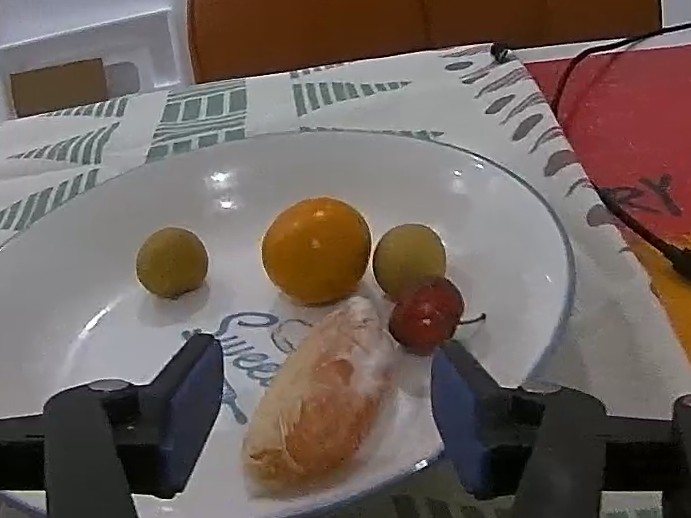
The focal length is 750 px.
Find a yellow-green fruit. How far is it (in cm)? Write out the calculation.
Location: (171, 261)
Opposite edges: (136, 262), (207, 262)
Apparent span = 207 - 136 = 71 px
True span ≈ 2.8 cm
Depth = focal length × true span / apparent span = 750 × 2.8 / 71 = 29.6 cm
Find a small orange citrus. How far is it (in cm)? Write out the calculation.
Location: (315, 247)
Opposite edges: (292, 297), (340, 201)
Apparent span = √((340 - 292)² + (297 - 201)²) = 107 px
True span ≈ 3.8 cm
Depth = focal length × true span / apparent span = 750 × 3.8 / 107 = 26.6 cm
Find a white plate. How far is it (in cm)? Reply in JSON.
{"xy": [54, 315], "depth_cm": 26.6}
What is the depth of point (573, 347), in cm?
22.1
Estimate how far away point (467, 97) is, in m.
0.418
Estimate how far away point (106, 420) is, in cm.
8.4
